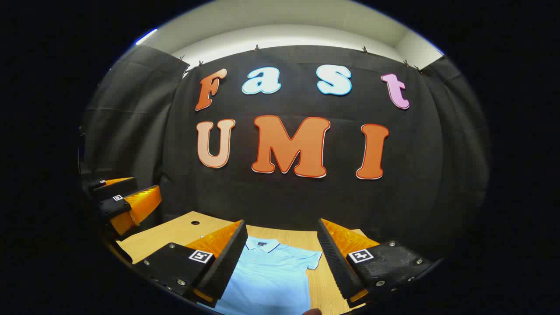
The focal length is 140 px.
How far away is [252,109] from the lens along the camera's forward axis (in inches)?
26.69

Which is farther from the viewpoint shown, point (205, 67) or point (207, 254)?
point (205, 67)

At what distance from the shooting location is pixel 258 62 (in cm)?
67.7

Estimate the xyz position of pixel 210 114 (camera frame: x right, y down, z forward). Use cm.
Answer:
(-41.6, -31.4, 72.2)

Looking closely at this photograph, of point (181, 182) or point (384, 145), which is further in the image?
point (181, 182)

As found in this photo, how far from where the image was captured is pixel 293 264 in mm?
385

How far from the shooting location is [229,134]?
0.697m

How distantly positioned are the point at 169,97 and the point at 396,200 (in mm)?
1590

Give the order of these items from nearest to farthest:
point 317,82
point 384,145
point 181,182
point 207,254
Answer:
point 207,254 < point 384,145 < point 317,82 < point 181,182

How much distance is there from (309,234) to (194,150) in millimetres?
838

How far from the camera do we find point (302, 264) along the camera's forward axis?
38.3cm

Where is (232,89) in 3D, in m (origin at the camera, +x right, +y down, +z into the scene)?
(-0.286, -0.481, 0.701)

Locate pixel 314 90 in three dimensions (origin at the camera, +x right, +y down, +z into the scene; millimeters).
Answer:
(170, -407, 620)

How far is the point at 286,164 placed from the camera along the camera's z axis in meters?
0.649

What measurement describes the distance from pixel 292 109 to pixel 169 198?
2.957 ft

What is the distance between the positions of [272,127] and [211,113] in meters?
0.404

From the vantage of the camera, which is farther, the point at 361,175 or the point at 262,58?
the point at 262,58

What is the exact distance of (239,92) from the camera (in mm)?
694

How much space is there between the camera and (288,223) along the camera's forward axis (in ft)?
2.261

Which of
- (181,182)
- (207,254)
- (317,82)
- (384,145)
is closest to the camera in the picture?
(207,254)

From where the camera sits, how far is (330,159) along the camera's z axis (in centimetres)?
61.6

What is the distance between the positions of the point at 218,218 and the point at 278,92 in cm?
87.8

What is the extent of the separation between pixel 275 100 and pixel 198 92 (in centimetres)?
57.3
